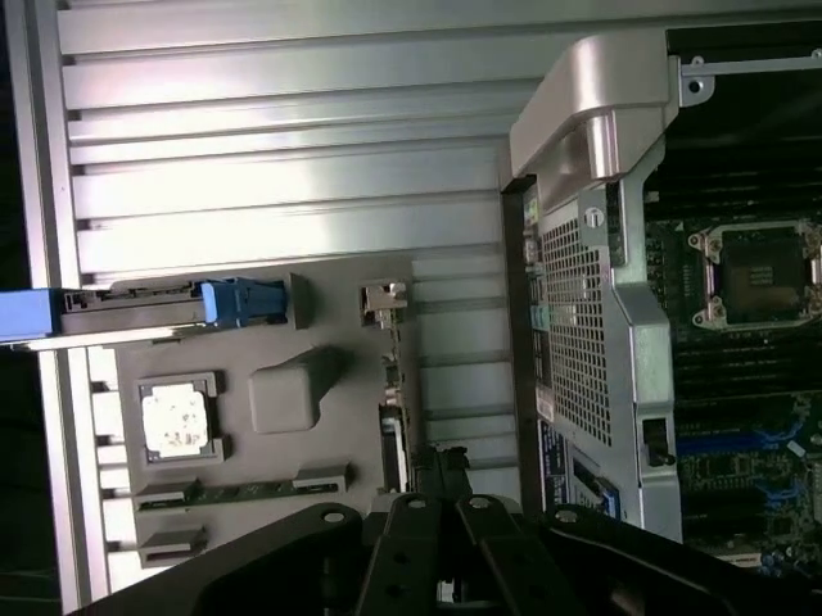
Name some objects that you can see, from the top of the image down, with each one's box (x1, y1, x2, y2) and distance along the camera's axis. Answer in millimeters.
1. computer motherboard: [645, 149, 822, 579], 354 mm
2. grey plastic tray: [117, 257, 411, 548], 367 mm
3. blue black plastic part: [200, 278, 288, 327], 217 mm
4. blue black plastic part: [599, 479, 622, 520], 230 mm

